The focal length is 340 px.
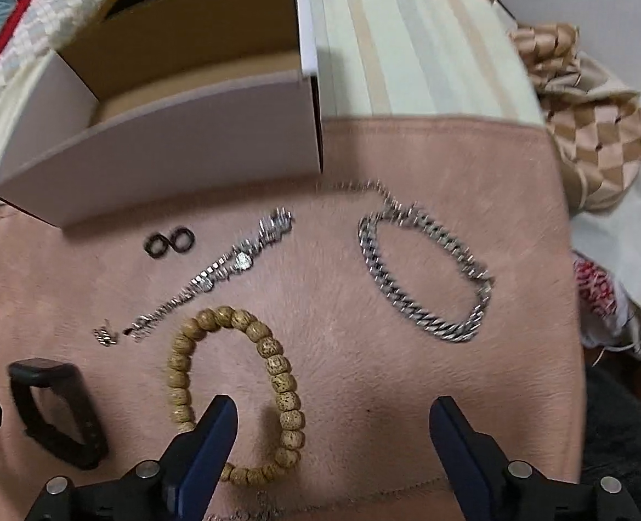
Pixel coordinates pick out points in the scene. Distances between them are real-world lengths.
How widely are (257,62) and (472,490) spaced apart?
252 mm

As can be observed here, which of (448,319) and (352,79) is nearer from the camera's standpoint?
(448,319)

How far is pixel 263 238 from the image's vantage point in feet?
0.537

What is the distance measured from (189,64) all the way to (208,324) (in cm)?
19.0

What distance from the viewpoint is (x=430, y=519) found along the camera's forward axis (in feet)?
0.390

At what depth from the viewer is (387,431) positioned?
5.29 inches

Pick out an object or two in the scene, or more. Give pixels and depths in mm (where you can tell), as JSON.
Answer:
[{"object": "wooden bead bracelet", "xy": [242, 396]}, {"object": "black wristband", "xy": [58, 412], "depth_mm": 144}, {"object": "slim silver chain bracelet", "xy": [220, 270]}, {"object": "thin necklace chain", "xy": [335, 506]}, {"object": "heavier silver curb-link bracelet", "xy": [423, 275]}]

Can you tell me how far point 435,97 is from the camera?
0.188 metres

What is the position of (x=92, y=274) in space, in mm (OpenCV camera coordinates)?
(-134, 3, 167)

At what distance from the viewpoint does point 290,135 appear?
5.52 inches

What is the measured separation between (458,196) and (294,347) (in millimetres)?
113

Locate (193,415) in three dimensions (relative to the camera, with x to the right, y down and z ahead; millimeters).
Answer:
(-62, 72, 141)

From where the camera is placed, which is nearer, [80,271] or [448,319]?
[448,319]

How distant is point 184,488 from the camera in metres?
0.063

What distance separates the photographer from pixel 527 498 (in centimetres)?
5.1

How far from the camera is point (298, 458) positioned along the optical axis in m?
0.132

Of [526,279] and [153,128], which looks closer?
[153,128]

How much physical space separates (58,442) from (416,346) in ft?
0.682
